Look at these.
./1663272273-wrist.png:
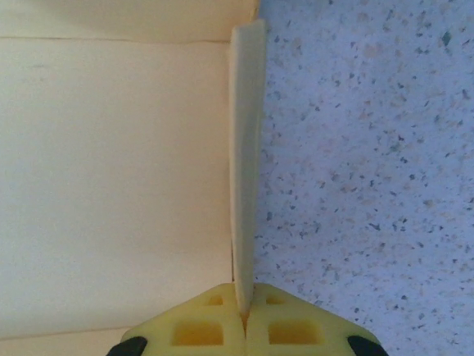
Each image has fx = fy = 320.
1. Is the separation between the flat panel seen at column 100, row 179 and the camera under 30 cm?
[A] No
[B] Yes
B
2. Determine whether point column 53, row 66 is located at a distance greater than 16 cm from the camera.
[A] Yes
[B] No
B
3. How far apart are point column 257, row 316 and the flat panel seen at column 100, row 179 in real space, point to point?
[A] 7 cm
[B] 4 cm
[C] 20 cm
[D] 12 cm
A
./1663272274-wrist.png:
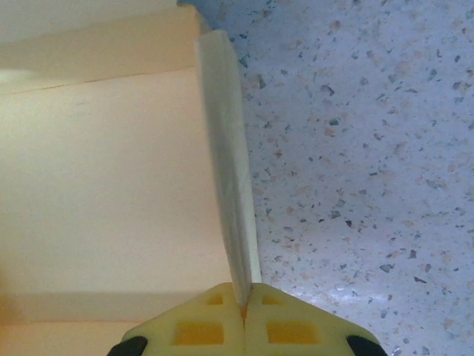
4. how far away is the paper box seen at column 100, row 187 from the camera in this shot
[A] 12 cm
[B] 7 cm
A
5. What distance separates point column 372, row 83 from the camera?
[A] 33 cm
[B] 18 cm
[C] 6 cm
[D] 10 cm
D
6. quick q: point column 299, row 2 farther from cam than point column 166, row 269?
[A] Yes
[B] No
B
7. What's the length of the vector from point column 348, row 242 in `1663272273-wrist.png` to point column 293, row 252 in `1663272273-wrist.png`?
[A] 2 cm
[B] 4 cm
A
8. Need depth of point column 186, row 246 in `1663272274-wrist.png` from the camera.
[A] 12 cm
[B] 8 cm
A
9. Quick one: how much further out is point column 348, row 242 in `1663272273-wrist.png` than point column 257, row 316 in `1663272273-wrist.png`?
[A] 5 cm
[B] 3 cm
A
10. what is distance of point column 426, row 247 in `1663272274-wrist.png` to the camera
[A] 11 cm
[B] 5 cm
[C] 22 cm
A
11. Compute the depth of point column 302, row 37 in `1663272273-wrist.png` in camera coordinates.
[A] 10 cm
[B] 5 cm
A
